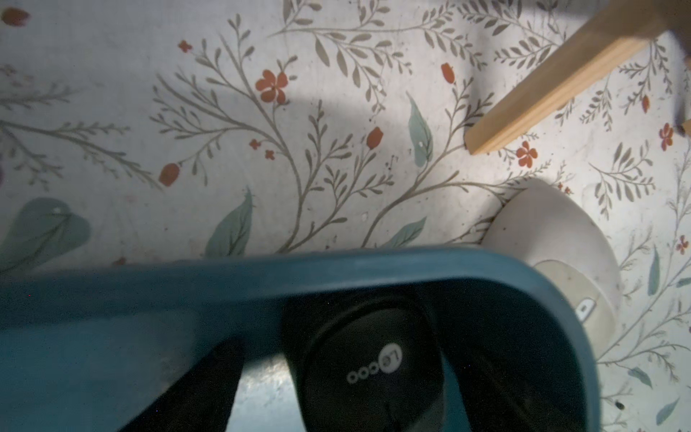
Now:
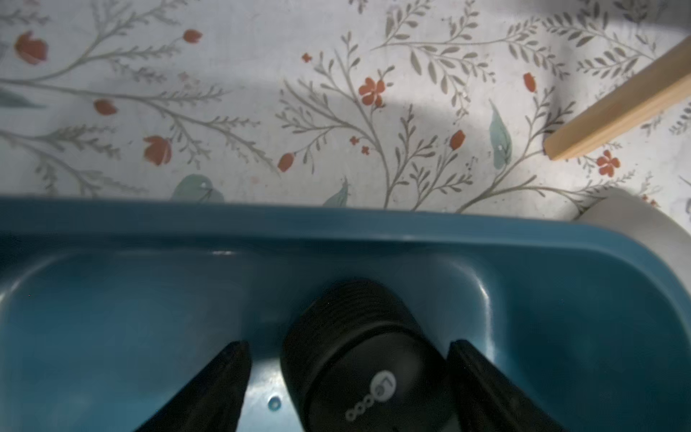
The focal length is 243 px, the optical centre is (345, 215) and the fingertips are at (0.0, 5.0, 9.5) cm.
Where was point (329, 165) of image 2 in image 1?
[225, 174]
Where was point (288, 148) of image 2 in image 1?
[171, 157]
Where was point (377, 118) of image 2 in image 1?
[281, 117]
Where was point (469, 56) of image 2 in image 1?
[382, 44]
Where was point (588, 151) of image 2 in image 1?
[506, 143]
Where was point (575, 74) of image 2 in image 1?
[493, 64]
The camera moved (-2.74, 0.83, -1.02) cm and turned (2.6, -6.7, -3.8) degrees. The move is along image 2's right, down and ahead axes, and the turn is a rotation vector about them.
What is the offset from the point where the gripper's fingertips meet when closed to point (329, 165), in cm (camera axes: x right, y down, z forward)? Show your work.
Match in image 1: (225, 174)
Lens distortion: small
Without the rotation = (225, 174) rotated by (-2.6, 6.7, 3.8) degrees = (262, 180)
Shift in x = 262 - 329 = -67 px
Pixels from centre = 262 - 345 = -83 px
Depth = (focal length * move right - pixels from centre * move ahead) / shift = (243 * (-2.74) - (-83) * (-1.02)) / (-67) = (-665.82 - 84.66) / (-67) = -750.48 / (-67) = 11.2 cm
Right of the camera = (x - centre x) * depth / focal length = (329 - 345) * 11.2 / 243 = -0.7 cm
Down from the camera = (y - centre y) * depth / focal length = (165 - 215) * 11.2 / 243 = -2.3 cm
From the fingertips = (right, down, depth) - fingertips = (-0.7, -2.3, 11.2) - (0.0, 5.0, 9.5) = (-0.7, -7.3, 1.7) cm
Would closing now pinch that exact spot? no
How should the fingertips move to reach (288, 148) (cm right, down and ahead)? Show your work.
Match in image 1: (171, 157)
Lens distortion: small
Without the rotation = (171, 157) rotated by (-2.6, 6.7, 3.8) degrees = (216, 163)
Shift in x = 216 - 288 = -72 px
Pixels from centre = 216 - 345 = -129 px
Depth = (focal length * move right - pixels from centre * move ahead) / shift = (243 * (-2.74) - (-129) * (-1.02)) / (-72) = (-665.82 - 131.58) / (-72) = -797.4 / (-72) = 11.1 cm
Right of the camera: about -2.6 cm
Down from the camera: about -2.9 cm
From the fingertips = (right, down, depth) - fingertips = (-2.6, -2.9, 11.1) - (0.0, 5.0, 9.5) = (-2.6, -7.9, 1.6) cm
Would closing now pinch that exact spot? no
